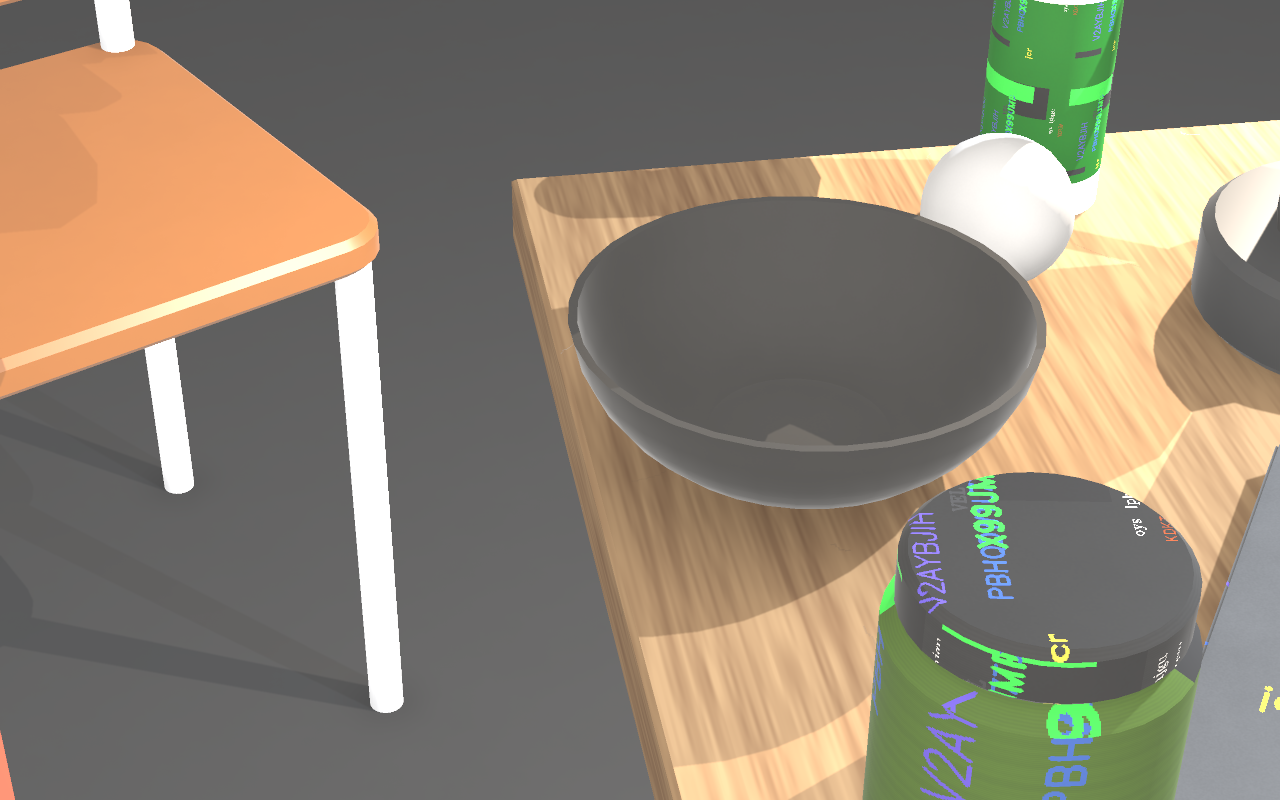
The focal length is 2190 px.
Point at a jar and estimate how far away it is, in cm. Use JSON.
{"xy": [1034, 647], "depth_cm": 44.1}
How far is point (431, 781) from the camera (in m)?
1.770
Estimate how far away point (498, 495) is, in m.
2.088
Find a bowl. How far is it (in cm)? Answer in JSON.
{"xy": [805, 347], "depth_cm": 77.0}
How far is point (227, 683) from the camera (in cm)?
186.6
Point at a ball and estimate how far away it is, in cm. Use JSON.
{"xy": [1004, 199], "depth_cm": 78.1}
